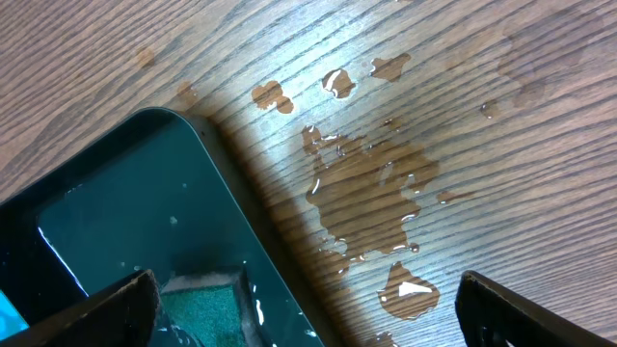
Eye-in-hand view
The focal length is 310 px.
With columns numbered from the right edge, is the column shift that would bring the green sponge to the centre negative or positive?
negative
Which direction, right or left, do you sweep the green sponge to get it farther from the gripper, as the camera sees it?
left
